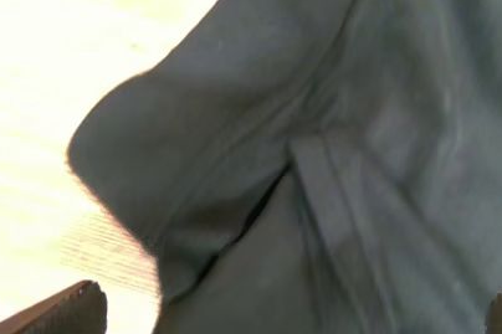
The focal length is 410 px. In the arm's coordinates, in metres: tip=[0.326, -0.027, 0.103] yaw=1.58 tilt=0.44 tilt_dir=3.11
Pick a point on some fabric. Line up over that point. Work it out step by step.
Fabric: pixel (399, 147)
Spot straight below the gripper: (293, 223)
Error right in the image ≈ 0.053 m
Error up in the image ≈ 0.041 m
Image right, in the arm's axes = (cos(yaw), sin(yaw)) = (cos(1.58), sin(1.58)) = (-0.009, 1.000)
Image up, in the arm's axes = (-sin(yaw), cos(yaw)) = (-1.000, -0.009)
Move = error right * image right + error up * image up = 0.053 * (-0.009, 1.000) + 0.041 * (-1.000, -0.009) = (-0.041, 0.053) m
Goal = tip + move = (0.326, -0.027) + (-0.041, 0.053) = (0.285, 0.026) m
Distance to move = sqrt((-0.041)^2 + 0.053^2) = 0.067 m
Lined up already (within 0.02 m)? 0.067 >= 0.02, so no
